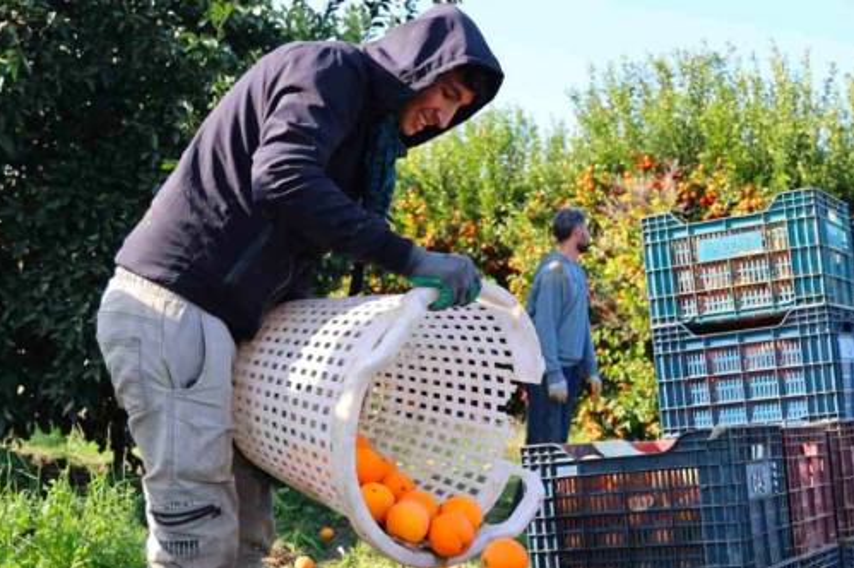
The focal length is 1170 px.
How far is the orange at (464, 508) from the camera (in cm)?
300.2
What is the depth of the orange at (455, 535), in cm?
283.4
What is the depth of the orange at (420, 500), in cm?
294.3
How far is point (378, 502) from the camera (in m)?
2.857
